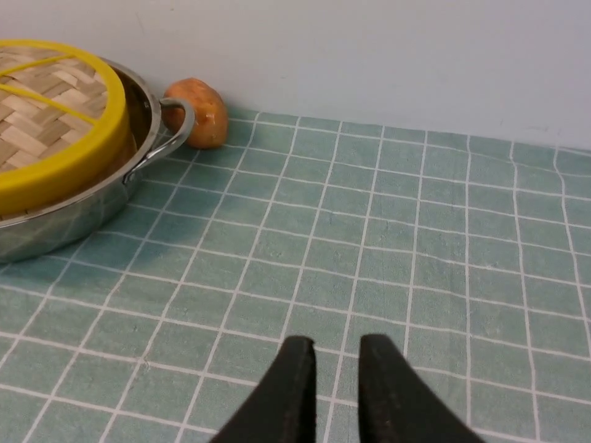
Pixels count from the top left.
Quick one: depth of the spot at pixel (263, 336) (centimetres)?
Looks like 44.1cm.

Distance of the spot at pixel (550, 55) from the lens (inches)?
Its depth is about 21.7in.

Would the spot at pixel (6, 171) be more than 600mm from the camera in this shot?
no

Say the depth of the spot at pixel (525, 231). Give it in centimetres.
Estimated at 52.7cm.

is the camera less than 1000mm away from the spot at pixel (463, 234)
yes

